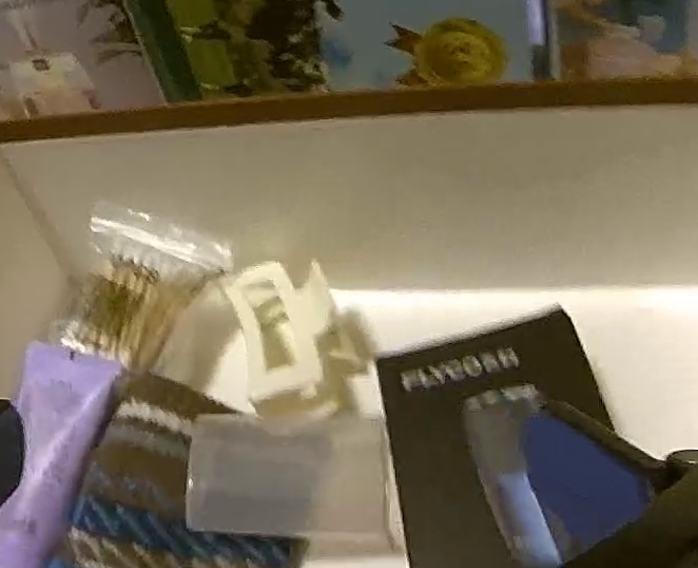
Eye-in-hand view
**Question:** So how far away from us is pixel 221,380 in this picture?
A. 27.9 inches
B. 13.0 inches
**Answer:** B. 13.0 inches

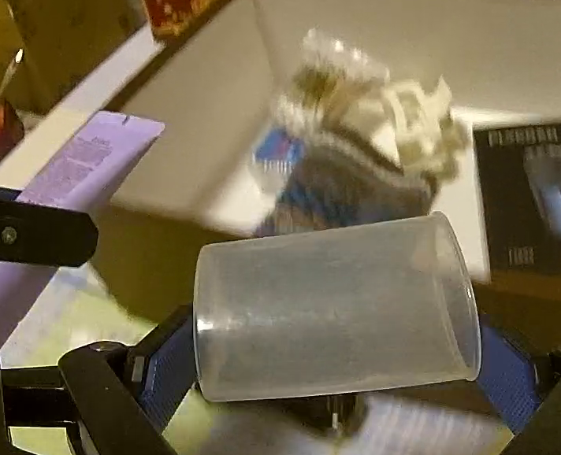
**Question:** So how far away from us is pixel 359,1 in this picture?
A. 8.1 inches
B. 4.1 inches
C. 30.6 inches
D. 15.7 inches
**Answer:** D. 15.7 inches

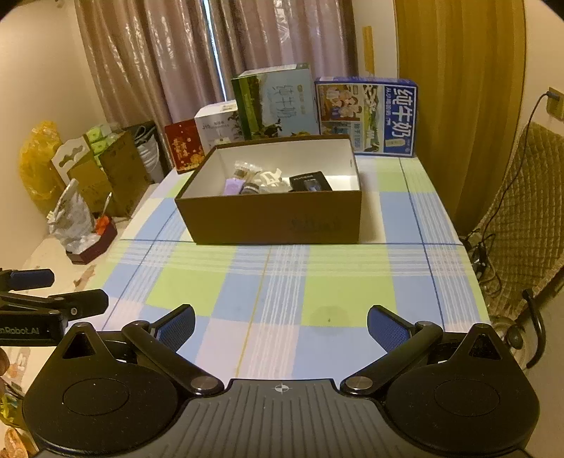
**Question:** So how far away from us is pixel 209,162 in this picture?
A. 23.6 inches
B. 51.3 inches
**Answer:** A. 23.6 inches

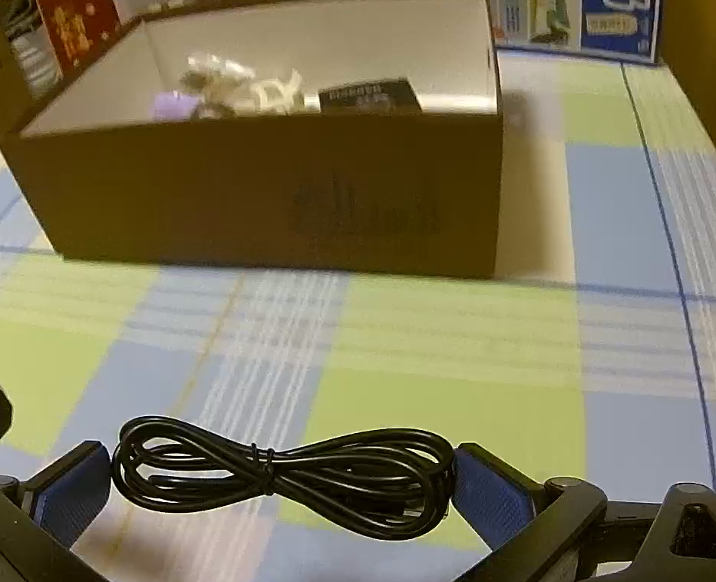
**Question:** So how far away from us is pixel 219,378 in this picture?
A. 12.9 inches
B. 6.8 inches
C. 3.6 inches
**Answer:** A. 12.9 inches

